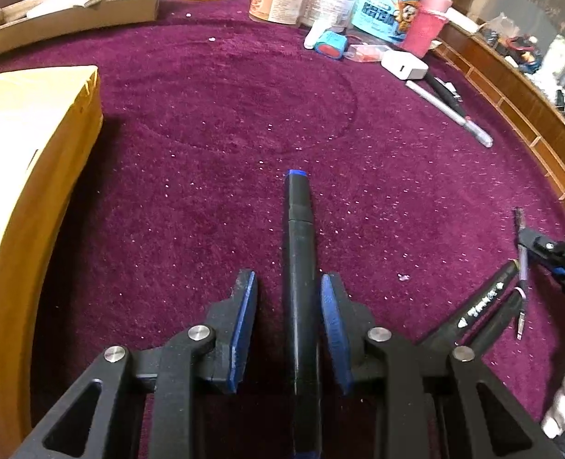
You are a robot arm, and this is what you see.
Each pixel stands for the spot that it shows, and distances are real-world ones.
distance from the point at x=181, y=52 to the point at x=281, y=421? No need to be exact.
Around 0.31 meters.

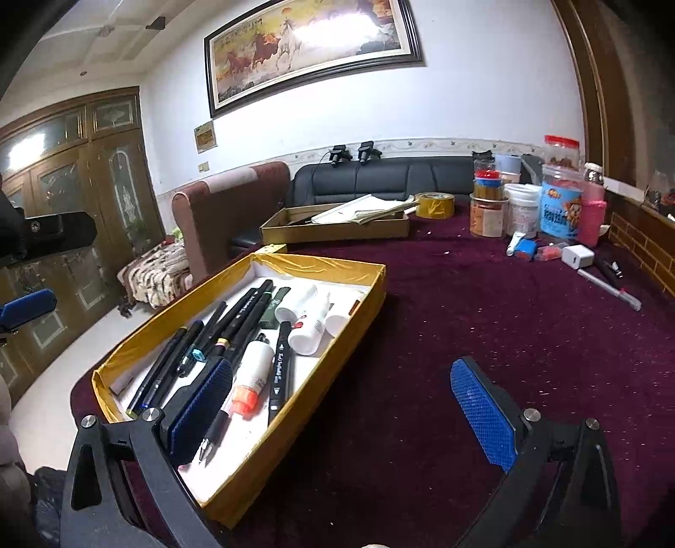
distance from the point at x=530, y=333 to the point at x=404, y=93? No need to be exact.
Around 1.80 meters.

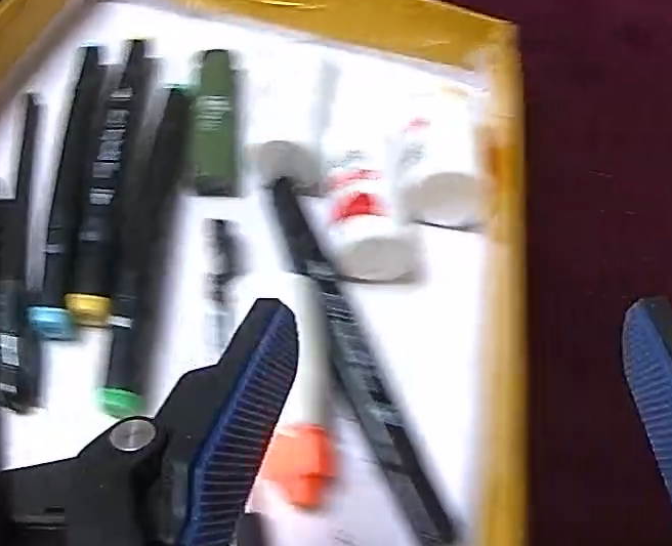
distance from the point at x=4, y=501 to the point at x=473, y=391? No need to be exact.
Around 0.17 meters.

